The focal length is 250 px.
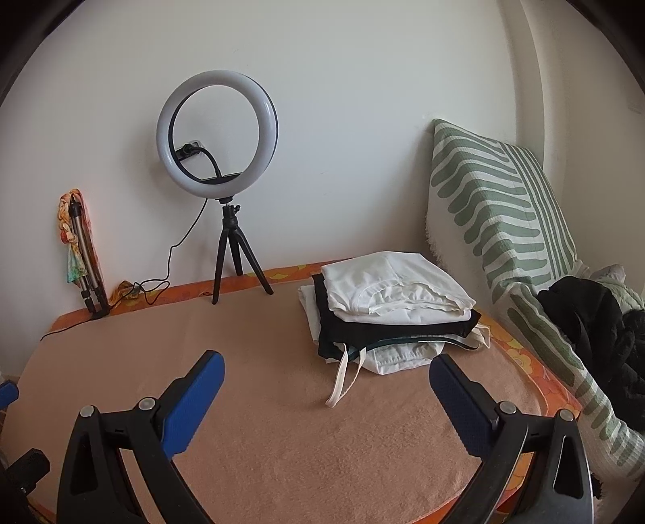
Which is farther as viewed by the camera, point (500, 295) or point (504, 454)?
point (500, 295)

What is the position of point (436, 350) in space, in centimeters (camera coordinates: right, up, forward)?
(16.1, -10.4, 33.6)

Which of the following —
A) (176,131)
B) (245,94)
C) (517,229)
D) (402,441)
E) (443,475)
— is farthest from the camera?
(517,229)

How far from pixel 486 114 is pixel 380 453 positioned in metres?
0.94

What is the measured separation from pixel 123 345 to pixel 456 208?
0.81 metres

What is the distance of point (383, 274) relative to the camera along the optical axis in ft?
1.26

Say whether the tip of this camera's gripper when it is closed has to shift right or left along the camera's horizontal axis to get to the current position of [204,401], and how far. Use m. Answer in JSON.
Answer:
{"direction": "left", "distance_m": 0.052}

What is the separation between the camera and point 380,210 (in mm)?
634

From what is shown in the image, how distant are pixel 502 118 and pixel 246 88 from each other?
2.808 ft

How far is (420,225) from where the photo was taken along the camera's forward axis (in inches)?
27.37

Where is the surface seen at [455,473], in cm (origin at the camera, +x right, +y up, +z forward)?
(13.5, -20.3, 17.8)

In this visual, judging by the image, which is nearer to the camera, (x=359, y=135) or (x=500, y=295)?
(x=500, y=295)

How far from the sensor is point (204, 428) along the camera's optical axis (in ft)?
0.79

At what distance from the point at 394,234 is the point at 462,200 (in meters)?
0.22

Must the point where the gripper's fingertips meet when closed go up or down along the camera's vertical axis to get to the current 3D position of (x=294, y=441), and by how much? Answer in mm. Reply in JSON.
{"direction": "down", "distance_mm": 142}

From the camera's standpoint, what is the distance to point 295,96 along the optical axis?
43.4 cm

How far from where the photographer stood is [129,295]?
1.596ft

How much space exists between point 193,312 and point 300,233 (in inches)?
12.29

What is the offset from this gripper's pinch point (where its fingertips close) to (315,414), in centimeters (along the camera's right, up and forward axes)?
(-1.6, -12.3, 13.8)

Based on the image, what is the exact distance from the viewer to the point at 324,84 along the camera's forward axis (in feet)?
1.43

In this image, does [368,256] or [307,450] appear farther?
[368,256]

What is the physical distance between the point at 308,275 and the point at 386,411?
15.05 inches

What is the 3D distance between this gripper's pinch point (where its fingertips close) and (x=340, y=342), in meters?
0.18

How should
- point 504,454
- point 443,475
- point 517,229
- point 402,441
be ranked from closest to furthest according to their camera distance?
point 504,454 → point 443,475 → point 402,441 → point 517,229

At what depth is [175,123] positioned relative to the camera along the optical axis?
0.37 metres

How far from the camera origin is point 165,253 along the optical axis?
1.649ft

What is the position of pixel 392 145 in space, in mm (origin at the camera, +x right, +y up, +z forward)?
(166, 345, 554)
